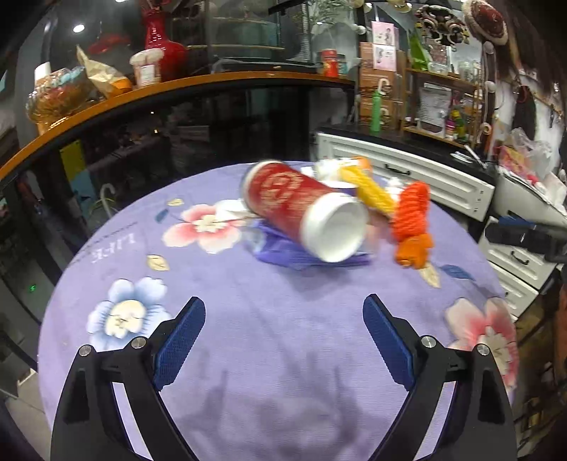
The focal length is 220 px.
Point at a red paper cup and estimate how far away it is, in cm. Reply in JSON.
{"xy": [325, 220], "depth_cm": 17.7}
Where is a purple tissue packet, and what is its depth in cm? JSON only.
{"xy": [268, 244], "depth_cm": 26.9}
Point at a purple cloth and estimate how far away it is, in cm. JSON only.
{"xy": [284, 373], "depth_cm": 16.1}
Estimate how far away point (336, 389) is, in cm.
14.5
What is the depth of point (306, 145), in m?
1.428
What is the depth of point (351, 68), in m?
0.884
